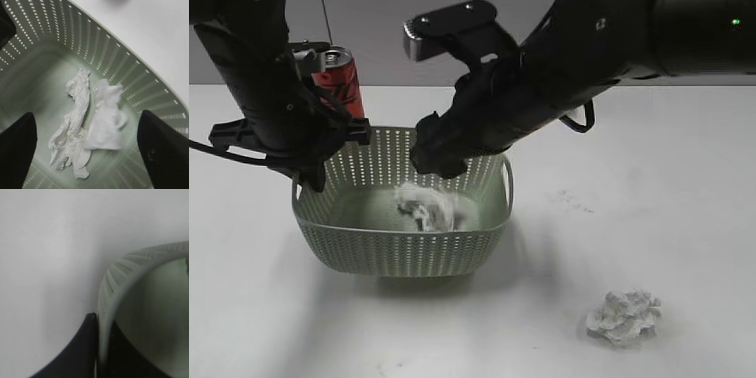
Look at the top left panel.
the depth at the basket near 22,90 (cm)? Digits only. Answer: 26.4
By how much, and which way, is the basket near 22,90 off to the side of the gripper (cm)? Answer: left by 8.7
